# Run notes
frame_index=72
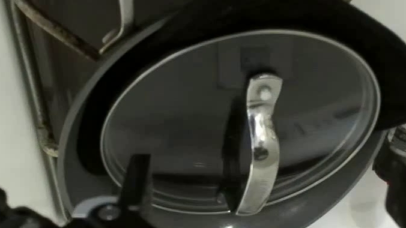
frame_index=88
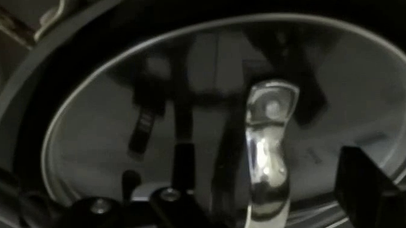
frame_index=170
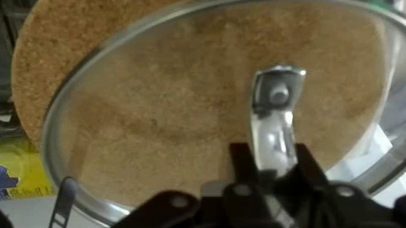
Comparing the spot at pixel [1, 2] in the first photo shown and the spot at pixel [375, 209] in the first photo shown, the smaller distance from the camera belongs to the spot at pixel [1, 2] in the first photo shown.
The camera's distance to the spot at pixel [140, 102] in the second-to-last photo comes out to 16.2 cm.
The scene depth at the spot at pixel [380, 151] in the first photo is 40.4 cm.
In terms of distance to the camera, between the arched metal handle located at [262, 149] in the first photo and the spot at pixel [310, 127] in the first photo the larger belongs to the spot at pixel [310, 127] in the first photo.
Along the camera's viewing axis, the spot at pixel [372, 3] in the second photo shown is 14.3 cm out.
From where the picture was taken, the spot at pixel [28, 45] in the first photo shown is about 26.9 cm away.
